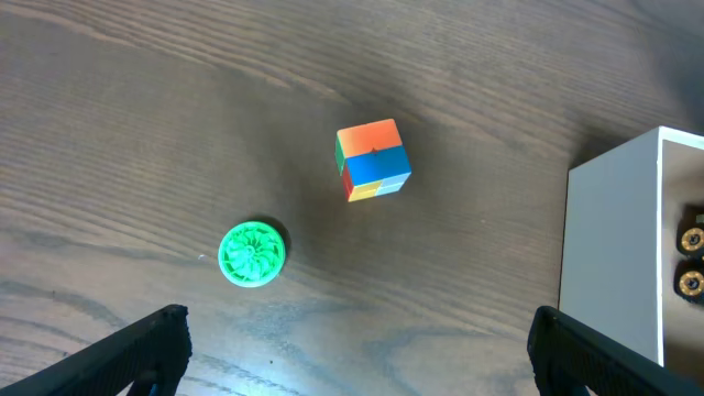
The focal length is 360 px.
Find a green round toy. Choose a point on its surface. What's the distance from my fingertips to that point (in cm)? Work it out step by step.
Where the fingertips would meet: at (351, 325), depth ~ 9.5 cm
Green round toy: at (253, 251), depth ~ 28.1 cm
Forward = object depth - fingertip depth = 28.1 - 9.5 = 18.6 cm
Right of the fingertips ~ -7.9 cm
Down from the fingertips ~ 0.8 cm
Total distance = sqrt(forward**2 + right**2 + down**2) = sqrt(18.6**2 + (-7.9)**2 + 0.8**2) = 20.2 cm
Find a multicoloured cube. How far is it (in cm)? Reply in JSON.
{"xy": [370, 152], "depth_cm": 28.6}
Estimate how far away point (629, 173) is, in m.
0.270
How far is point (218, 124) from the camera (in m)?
0.331
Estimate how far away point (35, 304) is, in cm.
27.6
